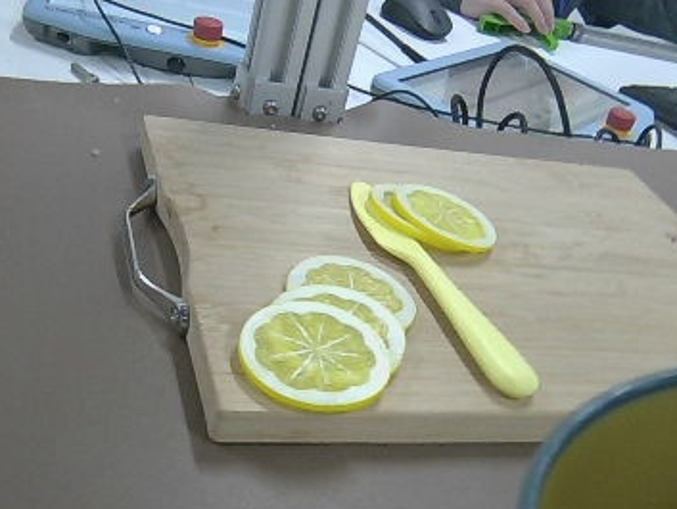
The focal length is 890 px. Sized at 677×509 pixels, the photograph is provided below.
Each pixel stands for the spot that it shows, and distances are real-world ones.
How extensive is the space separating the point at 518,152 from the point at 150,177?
28.3cm

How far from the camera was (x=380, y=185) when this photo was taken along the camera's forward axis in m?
0.472

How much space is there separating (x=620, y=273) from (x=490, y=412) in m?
0.168

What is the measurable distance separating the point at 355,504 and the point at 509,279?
6.77 inches

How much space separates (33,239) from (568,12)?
1338 mm

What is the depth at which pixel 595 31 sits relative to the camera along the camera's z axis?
140.7 centimetres

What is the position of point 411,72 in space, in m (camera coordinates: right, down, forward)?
(0.076, -0.189, 0.956)

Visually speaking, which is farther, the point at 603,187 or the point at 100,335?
the point at 603,187

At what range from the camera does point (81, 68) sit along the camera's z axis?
2.736 ft

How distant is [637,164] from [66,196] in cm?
42.8

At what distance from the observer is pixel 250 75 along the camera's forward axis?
0.556 m

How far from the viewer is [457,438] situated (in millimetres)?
348

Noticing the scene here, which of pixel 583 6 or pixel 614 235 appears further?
pixel 583 6

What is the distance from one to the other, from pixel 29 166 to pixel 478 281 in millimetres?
231

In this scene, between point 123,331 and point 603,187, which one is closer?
point 123,331

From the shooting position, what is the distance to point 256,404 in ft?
1.030

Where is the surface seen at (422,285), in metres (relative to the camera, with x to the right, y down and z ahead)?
(0.039, 0.014, 0.416)

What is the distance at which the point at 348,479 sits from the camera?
32.0 centimetres

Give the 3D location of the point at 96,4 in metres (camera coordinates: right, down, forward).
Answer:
(-0.237, -0.243, 0.897)

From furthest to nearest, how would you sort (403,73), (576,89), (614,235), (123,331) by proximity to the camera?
(576,89), (403,73), (614,235), (123,331)

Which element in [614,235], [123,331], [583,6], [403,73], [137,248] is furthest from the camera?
[583,6]

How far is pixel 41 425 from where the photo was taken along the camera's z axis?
0.303 metres

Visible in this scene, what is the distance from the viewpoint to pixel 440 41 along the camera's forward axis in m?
1.191
